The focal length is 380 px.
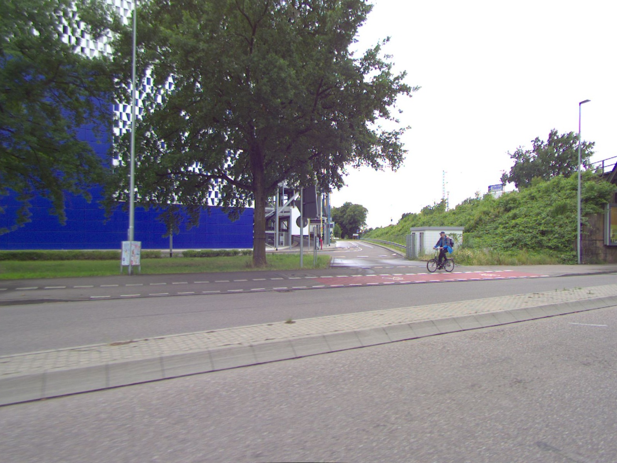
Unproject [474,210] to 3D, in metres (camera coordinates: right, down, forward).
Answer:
(17.98, -2.17, 41.44)

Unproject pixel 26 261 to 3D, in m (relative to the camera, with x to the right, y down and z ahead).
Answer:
(-14.75, 1.50, 19.76)

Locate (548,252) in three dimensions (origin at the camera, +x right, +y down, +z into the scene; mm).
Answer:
(15719, 1341, 24987)

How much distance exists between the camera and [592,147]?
69.1 metres

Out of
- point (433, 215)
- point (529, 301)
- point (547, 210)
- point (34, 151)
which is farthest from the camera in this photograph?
point (433, 215)

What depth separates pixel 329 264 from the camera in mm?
19248

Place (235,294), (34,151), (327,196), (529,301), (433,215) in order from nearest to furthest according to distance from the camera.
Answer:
(529,301) < (235,294) < (34,151) < (327,196) < (433,215)

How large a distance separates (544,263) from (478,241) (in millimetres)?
7637

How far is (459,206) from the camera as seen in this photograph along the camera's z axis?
5400 centimetres

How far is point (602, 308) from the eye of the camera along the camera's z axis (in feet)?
25.9

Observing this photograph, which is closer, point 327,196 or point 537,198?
point 537,198

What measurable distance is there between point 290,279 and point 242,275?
200cm

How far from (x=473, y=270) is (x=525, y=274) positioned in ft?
6.94

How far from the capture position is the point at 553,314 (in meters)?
7.33

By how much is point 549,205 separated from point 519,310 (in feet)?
82.8

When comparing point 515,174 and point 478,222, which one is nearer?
point 478,222

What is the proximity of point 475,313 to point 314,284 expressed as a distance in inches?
264

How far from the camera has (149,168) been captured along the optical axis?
1715 centimetres

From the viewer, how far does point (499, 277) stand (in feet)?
50.9

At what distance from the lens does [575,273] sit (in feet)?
56.6

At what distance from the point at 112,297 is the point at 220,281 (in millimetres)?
3530

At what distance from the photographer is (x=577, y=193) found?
27359 millimetres

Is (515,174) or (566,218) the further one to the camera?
(515,174)
